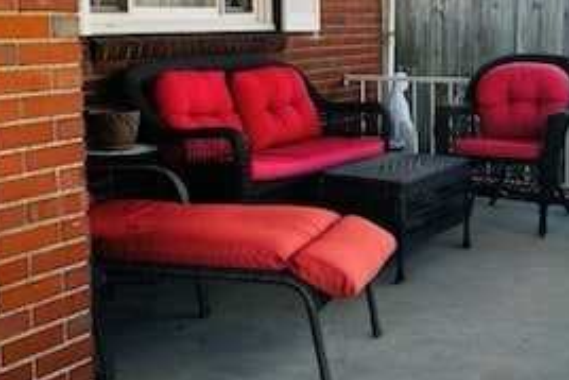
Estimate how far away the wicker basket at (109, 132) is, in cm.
416.4
